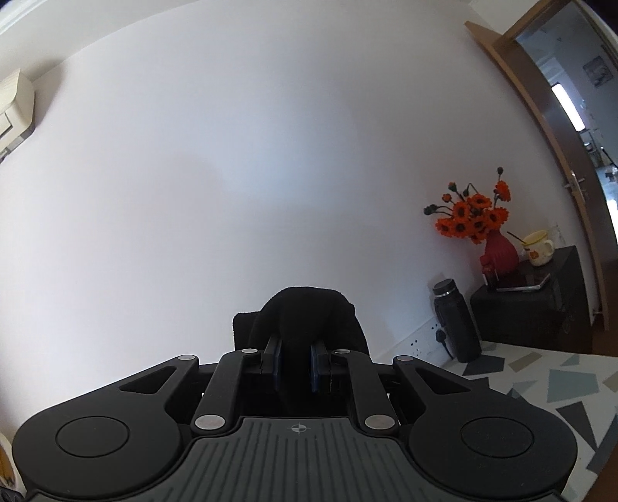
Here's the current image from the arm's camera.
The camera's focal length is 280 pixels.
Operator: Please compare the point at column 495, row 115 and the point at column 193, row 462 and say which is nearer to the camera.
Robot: the point at column 193, row 462
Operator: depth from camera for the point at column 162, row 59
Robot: 766 mm
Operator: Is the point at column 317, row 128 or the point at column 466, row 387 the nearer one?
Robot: the point at column 466, row 387
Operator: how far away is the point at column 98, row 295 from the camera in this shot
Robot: 657 mm
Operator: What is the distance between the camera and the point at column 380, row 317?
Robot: 785 mm
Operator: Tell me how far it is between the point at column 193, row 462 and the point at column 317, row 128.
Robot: 920 mm
